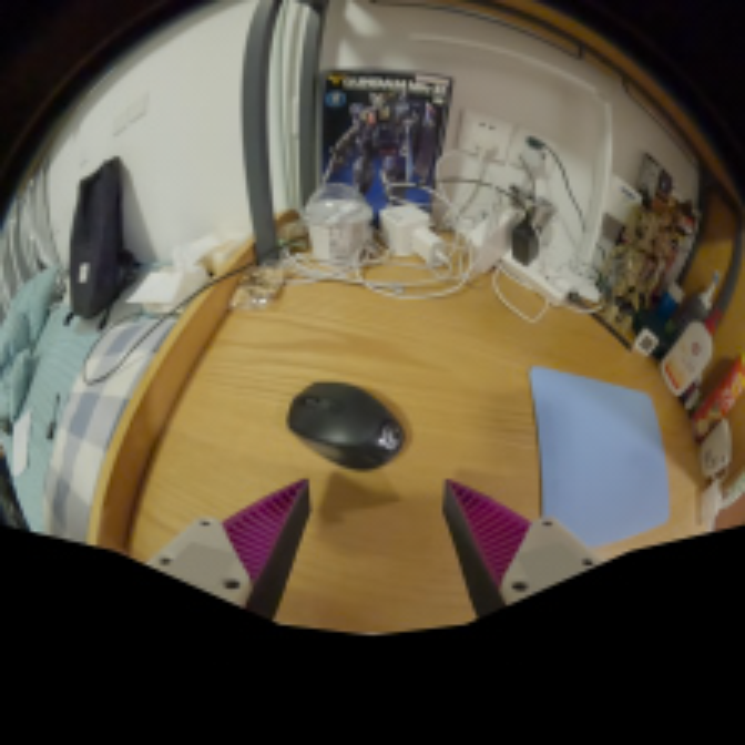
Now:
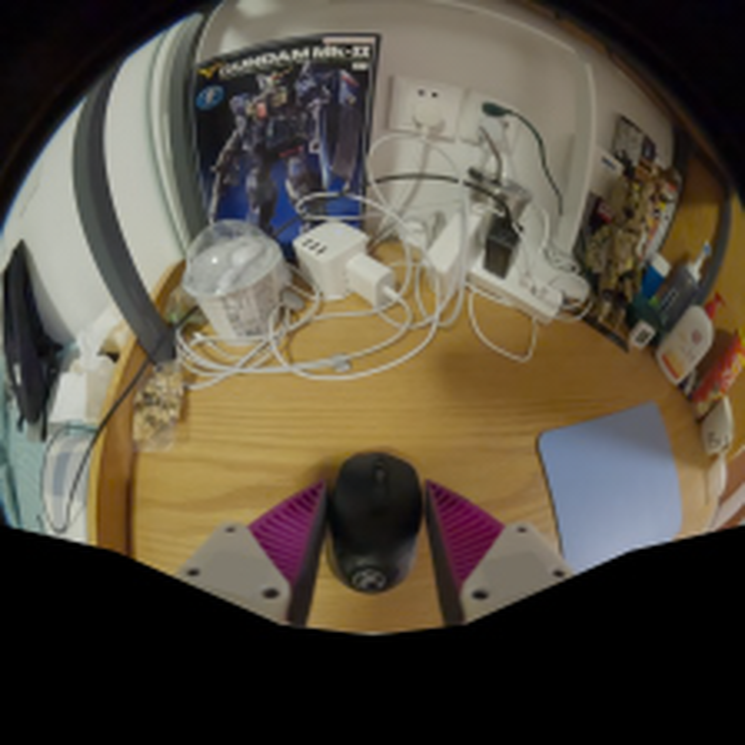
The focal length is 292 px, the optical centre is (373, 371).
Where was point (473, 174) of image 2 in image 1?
[513, 188]
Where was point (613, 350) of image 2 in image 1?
[616, 345]
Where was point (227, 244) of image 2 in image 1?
[339, 197]
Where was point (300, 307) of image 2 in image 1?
[376, 254]
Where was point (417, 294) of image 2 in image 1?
[460, 264]
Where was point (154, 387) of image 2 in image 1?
[261, 273]
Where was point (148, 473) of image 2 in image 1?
[234, 326]
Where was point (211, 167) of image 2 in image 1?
[330, 149]
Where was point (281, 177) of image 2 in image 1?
[377, 167]
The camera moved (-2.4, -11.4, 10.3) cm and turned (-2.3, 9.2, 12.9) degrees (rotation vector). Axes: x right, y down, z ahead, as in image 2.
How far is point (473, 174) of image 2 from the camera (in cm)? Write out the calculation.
In image 1: (513, 188)
Lens distortion: too large to triangulate
Estimated depth ≈ 27.4 cm
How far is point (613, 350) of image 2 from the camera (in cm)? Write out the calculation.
In image 1: (616, 345)
Lens distortion: too large to triangulate
Estimated depth ≈ 30.8 cm
